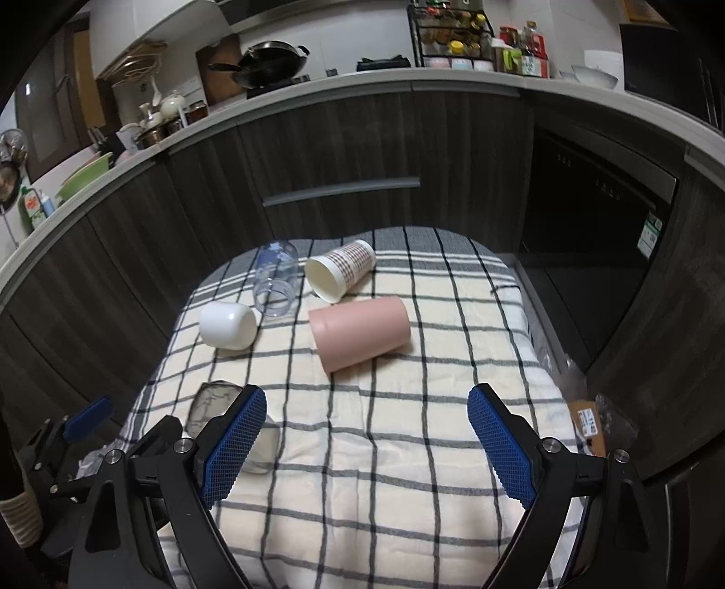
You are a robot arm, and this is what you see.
Operator: Does the width of the pink cup at <356, 332> fall short of 10 cm? Answer yes or no.
Robot: yes
Operator: Robot gripper fingers open to 10 cm: is the patterned paper cup at <331, 272> narrow enough to fit between them? Answer yes or no.
Robot: yes
Operator: The cloth at <381, 487> is the target. Which way does the white cup at <227, 325> have to move in the image to reach it, right or left?
Robot: right
Operator: Which way along the image's horizontal axis does the white cup at <227, 325> need to go to meet the pink cup at <356, 332>? Reply with left or right.
Robot: right
Operator: Compared with the cloth at <381, 487>, is the white cup at <227, 325> down or up in the picture?
Robot: up
Operator: What depth direction, closer to the camera or farther from it, takes the patterned paper cup at <331, 272> to the cloth at <381, 487>?
Robot: closer
